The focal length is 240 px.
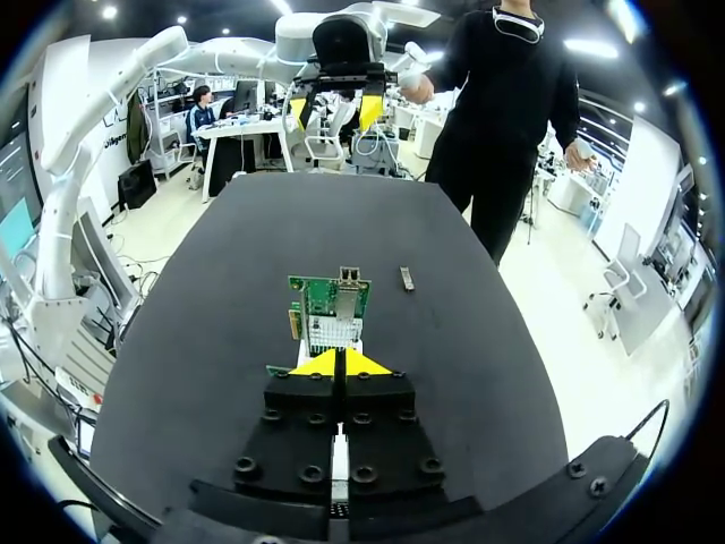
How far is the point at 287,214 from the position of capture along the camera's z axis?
527mm

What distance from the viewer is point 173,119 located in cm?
222.9

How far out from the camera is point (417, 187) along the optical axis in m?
0.687

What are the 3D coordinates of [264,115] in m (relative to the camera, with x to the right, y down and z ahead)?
(-0.804, -1.424, 1.847)

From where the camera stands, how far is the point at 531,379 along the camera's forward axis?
24.6cm

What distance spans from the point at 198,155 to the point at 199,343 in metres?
2.754

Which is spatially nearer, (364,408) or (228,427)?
(364,408)

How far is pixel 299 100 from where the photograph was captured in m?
0.222

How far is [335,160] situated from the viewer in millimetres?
2384

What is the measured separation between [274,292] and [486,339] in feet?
1.090

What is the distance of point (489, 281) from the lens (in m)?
0.398

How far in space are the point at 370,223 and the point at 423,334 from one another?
0.278m

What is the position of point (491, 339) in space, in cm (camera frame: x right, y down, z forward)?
(21.4, 11.2, 30.5)

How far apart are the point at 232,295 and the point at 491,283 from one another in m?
0.452

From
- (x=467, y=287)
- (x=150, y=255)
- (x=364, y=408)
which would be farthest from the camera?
(x=150, y=255)

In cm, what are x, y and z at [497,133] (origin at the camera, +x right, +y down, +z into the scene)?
(50.3, -44.8, 60.7)

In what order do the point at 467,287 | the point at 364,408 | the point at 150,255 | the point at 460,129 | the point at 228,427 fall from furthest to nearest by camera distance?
1. the point at 150,255
2. the point at 460,129
3. the point at 467,287
4. the point at 228,427
5. the point at 364,408

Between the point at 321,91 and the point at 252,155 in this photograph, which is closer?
the point at 321,91

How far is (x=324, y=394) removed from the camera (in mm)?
71

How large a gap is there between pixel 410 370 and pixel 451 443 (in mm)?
112

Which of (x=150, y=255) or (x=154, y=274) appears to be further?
(x=150, y=255)

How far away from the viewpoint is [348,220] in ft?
1.705

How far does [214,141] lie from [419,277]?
232.1cm
